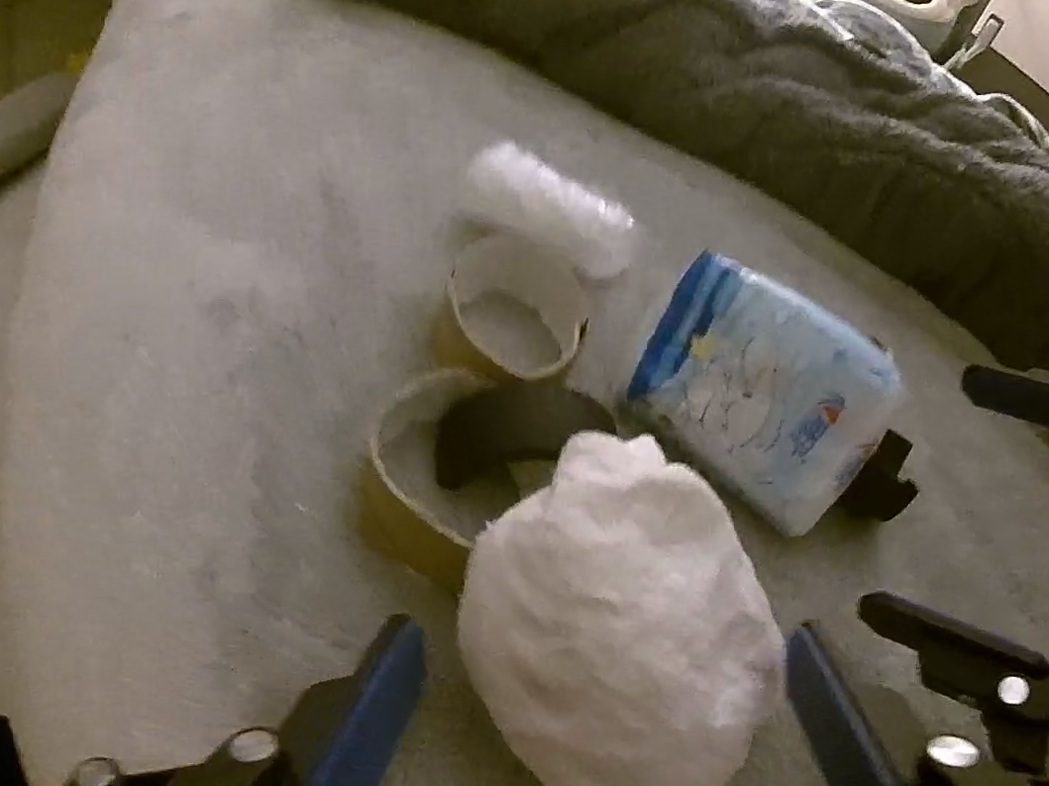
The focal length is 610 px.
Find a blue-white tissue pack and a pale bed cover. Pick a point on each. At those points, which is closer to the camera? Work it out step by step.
Blue-white tissue pack: at (768, 397), depth ≈ 16.3 cm
Pale bed cover: at (212, 405), depth ≈ 14.0 cm
Compare the depths: 14.0 < 16.3
Closer: pale bed cover
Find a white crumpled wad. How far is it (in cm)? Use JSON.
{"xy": [619, 631], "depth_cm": 9.5}
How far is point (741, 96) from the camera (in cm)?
27.3
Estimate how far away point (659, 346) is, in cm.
17.1
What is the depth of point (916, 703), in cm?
15.7
